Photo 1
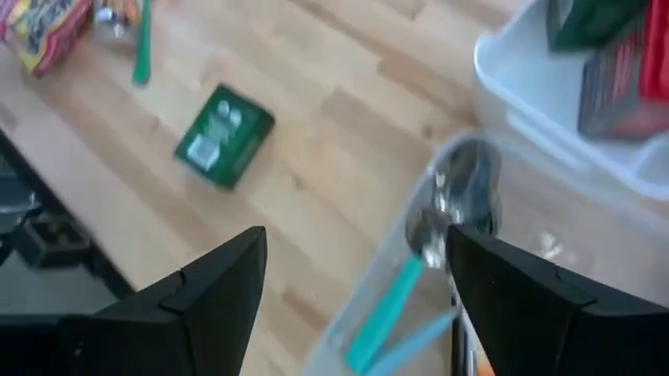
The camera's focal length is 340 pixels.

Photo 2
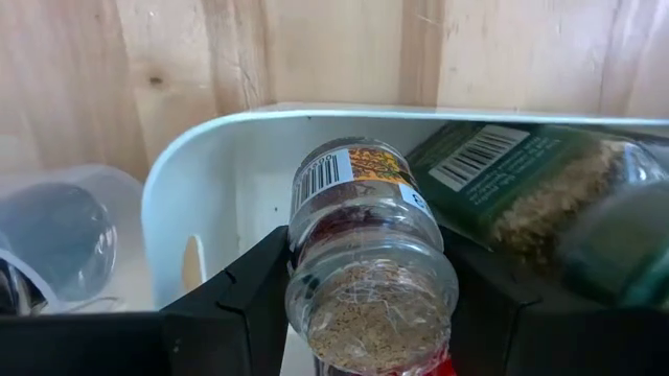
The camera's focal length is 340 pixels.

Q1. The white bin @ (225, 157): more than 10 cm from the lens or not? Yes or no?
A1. yes

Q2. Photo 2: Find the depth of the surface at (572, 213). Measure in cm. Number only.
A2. 7.3

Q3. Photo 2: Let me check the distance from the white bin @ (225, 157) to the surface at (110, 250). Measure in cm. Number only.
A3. 5.7

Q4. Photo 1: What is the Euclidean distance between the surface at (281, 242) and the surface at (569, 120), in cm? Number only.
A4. 24.8

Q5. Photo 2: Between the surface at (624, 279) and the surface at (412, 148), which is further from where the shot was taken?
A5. surface at (412, 148)

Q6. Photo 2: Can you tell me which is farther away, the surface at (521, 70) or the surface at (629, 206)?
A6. surface at (521, 70)

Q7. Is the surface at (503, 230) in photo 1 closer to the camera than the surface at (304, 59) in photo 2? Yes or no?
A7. no

